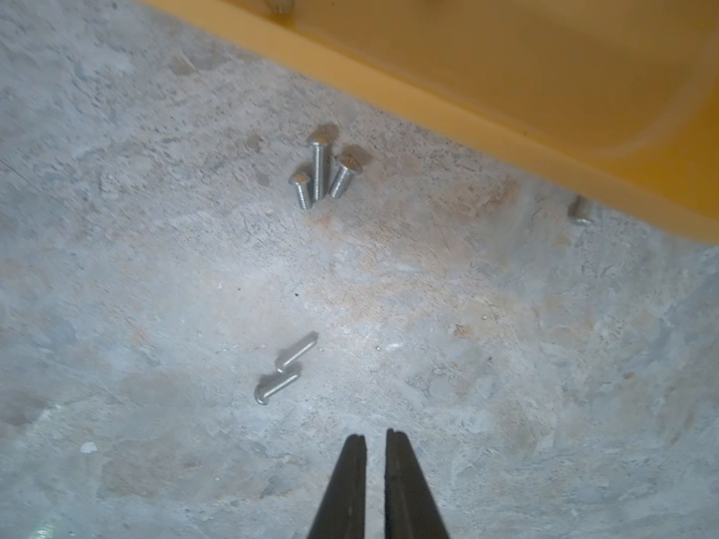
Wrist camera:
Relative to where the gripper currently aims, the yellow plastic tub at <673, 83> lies eleven centimetres to the right and eight centimetres up.
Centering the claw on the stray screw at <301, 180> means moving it three centimetres to the left and five centimetres up.
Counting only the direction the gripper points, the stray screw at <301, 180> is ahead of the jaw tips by seven centimetres.
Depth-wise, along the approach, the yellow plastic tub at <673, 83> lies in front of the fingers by eight centimetres.
